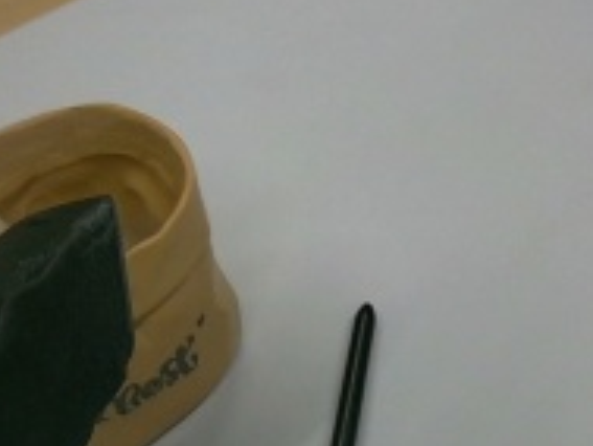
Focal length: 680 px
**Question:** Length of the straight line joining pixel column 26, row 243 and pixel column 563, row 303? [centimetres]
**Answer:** 19.4 centimetres

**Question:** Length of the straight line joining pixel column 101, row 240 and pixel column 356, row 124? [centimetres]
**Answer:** 22.8 centimetres

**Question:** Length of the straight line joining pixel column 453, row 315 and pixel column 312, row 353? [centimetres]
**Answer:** 5.1 centimetres

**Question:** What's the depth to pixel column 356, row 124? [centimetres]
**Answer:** 30.6 centimetres

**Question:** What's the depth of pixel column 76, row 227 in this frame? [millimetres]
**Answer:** 87 millimetres

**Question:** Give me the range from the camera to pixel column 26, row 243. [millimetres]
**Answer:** 84 millimetres

